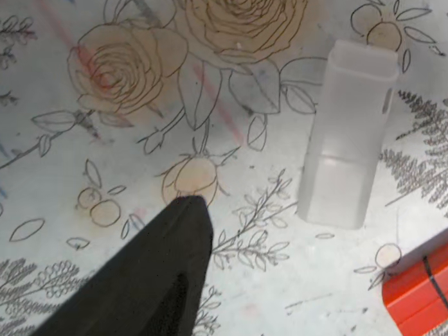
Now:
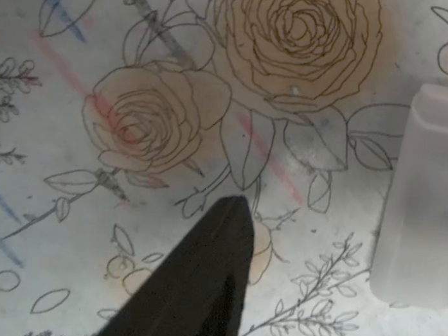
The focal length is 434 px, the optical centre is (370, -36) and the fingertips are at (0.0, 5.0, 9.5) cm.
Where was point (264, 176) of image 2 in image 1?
[212, 117]
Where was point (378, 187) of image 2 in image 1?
[305, 128]
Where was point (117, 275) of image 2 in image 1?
[86, 206]
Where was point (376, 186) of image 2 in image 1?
[303, 127]
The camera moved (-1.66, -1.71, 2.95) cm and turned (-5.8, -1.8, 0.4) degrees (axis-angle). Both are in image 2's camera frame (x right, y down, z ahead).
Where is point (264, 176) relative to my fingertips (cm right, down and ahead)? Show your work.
Same point in image 1: (212, 117)
Lens distortion: small
Without the rotation = (212, 117) rotated by (5.8, 1.8, -0.4) degrees = (233, 69)
Parallax in y = 69 − 176 = -107 px
Pixels from centre = 69 − (-36) = 105 px
Depth = (focal length × move down − pixels from centre × move ahead) ÷ parallax = (434 × (-1.71) − 105 × 2.95) ÷ (-107) = (-742.14 − 309.75) ÷ (-107) = -1051.89 ÷ (-107) = 9.8 cm
Right of the camera ≈ -2.4 cm
Down from the camera ≈ 4.5 cm
Offset = (right, down, depth) − fingertips = (-2.4, 4.5, 9.8) − (0.0, 5.0, 9.5) = (-2.4, -0.5, 0.3) cm
Would closing now pinch that exact spot? maybe
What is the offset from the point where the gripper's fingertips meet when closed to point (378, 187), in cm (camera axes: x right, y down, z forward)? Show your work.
Same point in image 1: (305, 128)
Lens distortion: small
Without the rotation = (305, 128) rotated by (5.8, 1.8, -0.4) degrees = (322, 79)
Parallax in y = 79 − 187 = -108 px
Pixels from centre = 79 − (-36) = 115 px
Depth = (focal length × move down − pixels from centre × move ahead) ÷ parallax = (434 × (-1.71) − 115 × 2.95) ÷ (-108) = (-742.14 − 339.25) ÷ (-108) = -1081.39 ÷ (-108) = 10.0 cm
Right of the camera ≈ 0.2 cm
Down from the camera ≈ 4.8 cm
Offset = (right, down, depth) − fingertips = (0.2, 4.8, 10.0) − (0.0, 5.0, 9.5) = (0.2, -0.2, 0.5) cm
Would closing now pinch that exact spot? maybe
